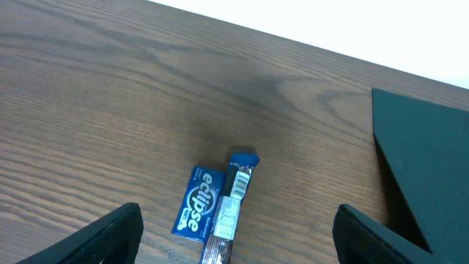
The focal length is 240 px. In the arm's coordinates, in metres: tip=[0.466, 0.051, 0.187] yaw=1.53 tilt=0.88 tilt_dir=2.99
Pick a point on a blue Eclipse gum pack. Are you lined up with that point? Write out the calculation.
Blue Eclipse gum pack: pixel (193, 223)
Going straight down, the gripper lands at: (214, 229)
Offset right in the image: about -0.022 m
Offset up in the image: about 0.006 m
Image right, in the arm's axes = (cos(yaw), sin(yaw)) = (cos(1.53), sin(1.53)) = (0.041, 0.999)
Image up, in the arm's axes = (-sin(yaw), cos(yaw)) = (-0.999, 0.041)
Move = offset right * image right + offset up * image up = -0.022 * (0.041, 0.999) + 0.006 * (-0.999, 0.041) = (-0.007, -0.022) m
Goal = tip + move = (0.466, 0.051) + (-0.007, -0.022) = (0.459, 0.029) m
Distance to move = sqrt((-0.007)^2 + (-0.022)^2) = 0.023 m
Lined up (within 0.02 m)? 0.023 >= 0.02, so no
